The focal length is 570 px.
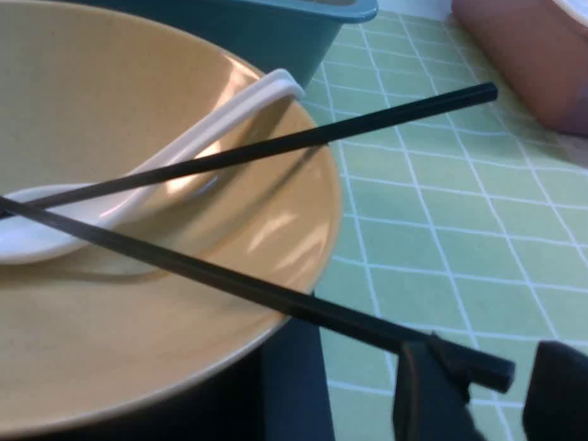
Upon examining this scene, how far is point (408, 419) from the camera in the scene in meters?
0.086

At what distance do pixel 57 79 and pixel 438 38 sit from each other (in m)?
0.347

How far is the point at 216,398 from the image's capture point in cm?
20.3

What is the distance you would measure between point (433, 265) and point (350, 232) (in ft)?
0.151

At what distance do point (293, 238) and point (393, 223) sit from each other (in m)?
0.117

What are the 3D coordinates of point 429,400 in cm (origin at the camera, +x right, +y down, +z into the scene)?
(2.1, 2.8, 8.9)

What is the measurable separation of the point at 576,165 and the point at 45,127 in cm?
32.8

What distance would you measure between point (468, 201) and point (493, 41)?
8.46 inches

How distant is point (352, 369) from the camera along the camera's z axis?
24.4cm

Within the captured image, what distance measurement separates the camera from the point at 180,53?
271 millimetres

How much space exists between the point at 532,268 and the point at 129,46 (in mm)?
234

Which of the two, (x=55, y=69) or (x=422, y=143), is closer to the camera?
(x=55, y=69)

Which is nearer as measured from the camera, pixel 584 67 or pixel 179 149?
pixel 179 149

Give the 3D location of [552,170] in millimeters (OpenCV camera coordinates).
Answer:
(168, -32, 380)

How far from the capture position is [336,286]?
278 millimetres

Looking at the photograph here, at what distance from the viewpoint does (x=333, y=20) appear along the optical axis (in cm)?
33.2

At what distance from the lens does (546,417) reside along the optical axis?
0.112 metres

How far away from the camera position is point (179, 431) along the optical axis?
0.196m

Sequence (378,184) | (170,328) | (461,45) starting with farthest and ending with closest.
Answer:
(461,45), (378,184), (170,328)

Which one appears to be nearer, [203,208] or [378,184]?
[203,208]

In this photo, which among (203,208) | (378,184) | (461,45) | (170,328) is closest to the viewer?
(170,328)

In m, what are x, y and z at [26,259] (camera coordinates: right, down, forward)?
(-0.111, 0.016, 0.234)

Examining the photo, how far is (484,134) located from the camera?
400 millimetres
